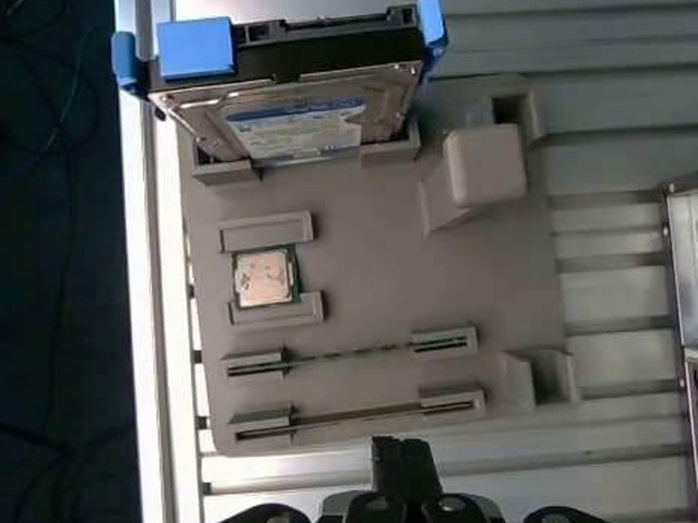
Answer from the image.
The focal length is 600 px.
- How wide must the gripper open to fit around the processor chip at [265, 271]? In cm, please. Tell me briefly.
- The real width of the processor chip at [265, 271] is roughly 3.3 centimetres.
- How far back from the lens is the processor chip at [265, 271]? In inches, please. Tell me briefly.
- The camera is separated from the processor chip at [265, 271] by 13.7 inches.
